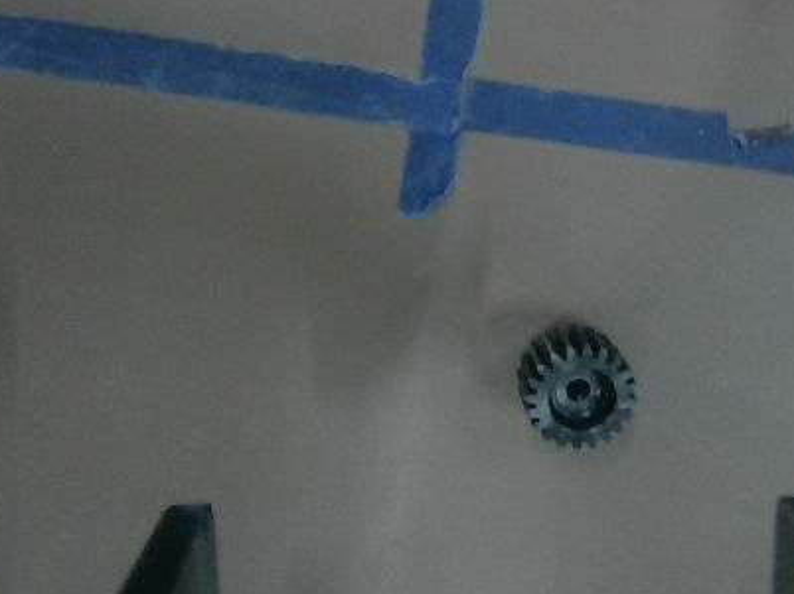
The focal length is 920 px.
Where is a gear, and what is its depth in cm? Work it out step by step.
Pixel: (577, 385)
Edges: (542, 333), (608, 439)
Size in pixels = √((608 - 542)² + (439 - 333)²) = 125 px
Actual size ≈ 2.4 cm
Depth = focal length · actual size / size in pixels = 920 · 2.4 / 125 = 17.7 cm
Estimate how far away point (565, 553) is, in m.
0.195
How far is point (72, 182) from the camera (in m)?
0.171
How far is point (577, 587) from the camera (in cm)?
19.7
